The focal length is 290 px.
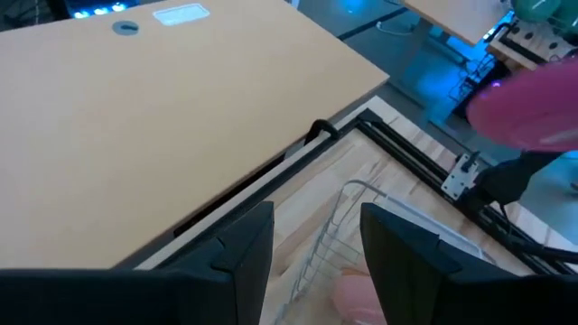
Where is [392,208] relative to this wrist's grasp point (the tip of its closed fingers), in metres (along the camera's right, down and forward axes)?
(0.174, 0.060, 0.425)

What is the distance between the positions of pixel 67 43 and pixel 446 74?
2992mm

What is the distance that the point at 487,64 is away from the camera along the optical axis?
227.4 cm

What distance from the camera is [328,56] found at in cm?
105.8

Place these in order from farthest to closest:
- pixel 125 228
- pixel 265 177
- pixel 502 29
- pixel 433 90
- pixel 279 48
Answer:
pixel 433 90 → pixel 502 29 → pixel 279 48 → pixel 265 177 → pixel 125 228

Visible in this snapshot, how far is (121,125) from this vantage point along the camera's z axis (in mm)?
678

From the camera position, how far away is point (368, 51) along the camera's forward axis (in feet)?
8.77

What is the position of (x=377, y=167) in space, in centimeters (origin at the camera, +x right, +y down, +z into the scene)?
(22.4, 0.7, 77.1)

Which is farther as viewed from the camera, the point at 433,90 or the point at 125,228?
the point at 433,90

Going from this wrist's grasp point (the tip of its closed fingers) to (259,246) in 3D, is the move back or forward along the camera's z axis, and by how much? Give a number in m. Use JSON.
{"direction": "back", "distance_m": 0.033}

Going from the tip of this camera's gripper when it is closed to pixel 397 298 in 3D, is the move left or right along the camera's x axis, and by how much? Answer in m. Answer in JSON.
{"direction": "right", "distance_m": 0.018}

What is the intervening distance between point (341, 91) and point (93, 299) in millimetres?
971

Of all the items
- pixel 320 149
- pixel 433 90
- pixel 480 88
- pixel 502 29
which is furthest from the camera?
pixel 433 90

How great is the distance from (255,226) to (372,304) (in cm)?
39.0

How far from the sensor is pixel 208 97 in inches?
31.38

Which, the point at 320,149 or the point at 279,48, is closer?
the point at 320,149

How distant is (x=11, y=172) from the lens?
1.826 ft

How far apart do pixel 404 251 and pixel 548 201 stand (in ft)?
9.10

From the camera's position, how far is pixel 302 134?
0.80 metres

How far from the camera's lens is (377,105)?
0.92 meters

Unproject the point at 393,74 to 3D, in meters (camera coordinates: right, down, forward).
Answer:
(0.881, -0.788, 2.533)

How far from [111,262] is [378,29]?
315.2 centimetres

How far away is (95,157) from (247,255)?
2.253ft

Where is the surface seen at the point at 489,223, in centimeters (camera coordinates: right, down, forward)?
(49.8, 14.7, 72.8)

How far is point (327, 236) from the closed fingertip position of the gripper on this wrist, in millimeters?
535

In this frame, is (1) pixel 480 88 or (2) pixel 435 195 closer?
(2) pixel 435 195

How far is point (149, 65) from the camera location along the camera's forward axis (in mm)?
815
